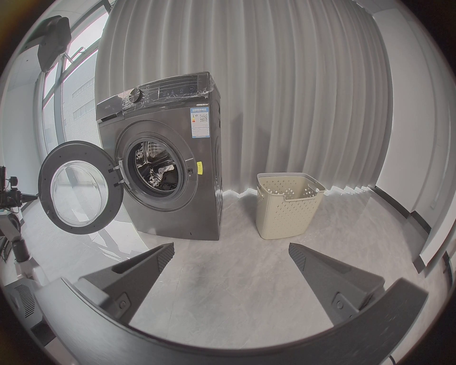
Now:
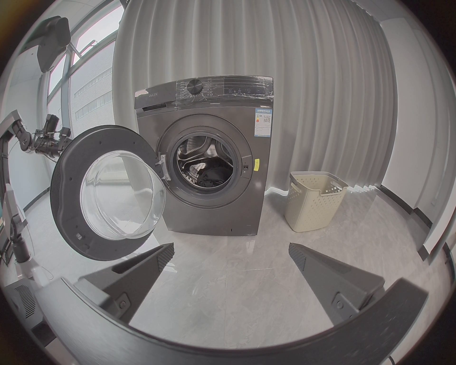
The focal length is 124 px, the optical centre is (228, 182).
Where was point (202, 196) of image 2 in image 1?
[158, 199]
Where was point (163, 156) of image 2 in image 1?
[120, 161]
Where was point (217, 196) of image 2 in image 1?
[170, 199]
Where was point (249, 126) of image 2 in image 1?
[186, 128]
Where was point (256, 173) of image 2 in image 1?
[201, 177]
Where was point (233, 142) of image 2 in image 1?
[174, 145]
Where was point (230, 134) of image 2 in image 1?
[170, 138]
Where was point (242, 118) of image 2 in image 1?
[178, 120]
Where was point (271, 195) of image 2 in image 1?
[247, 198]
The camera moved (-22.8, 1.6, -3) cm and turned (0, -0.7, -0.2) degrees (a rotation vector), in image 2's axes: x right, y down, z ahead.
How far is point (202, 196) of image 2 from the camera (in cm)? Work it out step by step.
In image 1: (158, 199)
Lens distortion: too large to triangulate
Estimated depth ~ 61.2 cm
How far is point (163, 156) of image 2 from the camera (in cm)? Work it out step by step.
In image 1: (120, 161)
Lens distortion: too large to triangulate
Estimated depth ~ 52.2 cm
